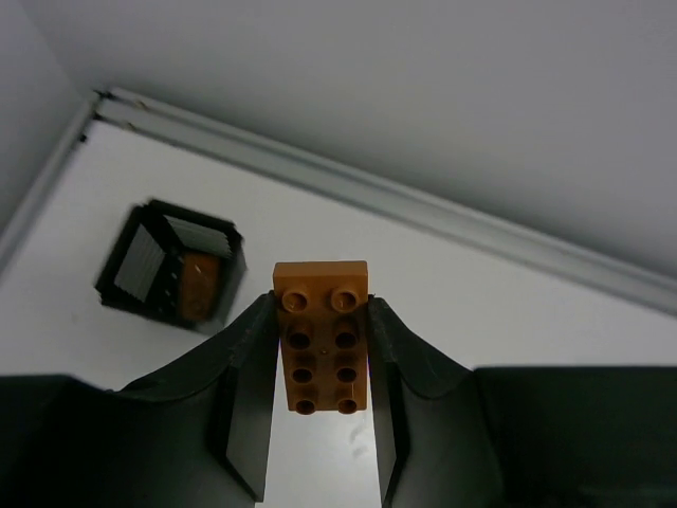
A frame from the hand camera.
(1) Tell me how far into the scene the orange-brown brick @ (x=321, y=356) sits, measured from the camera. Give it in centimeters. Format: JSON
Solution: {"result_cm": 14.7}
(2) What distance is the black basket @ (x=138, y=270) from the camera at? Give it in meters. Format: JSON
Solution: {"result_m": 0.321}
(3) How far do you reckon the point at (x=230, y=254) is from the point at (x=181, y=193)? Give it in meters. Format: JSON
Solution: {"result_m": 0.119}
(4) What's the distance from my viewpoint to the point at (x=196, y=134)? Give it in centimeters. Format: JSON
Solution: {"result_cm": 45.0}
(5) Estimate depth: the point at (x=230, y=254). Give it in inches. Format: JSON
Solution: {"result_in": 13.9}
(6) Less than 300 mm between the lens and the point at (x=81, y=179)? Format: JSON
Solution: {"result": false}
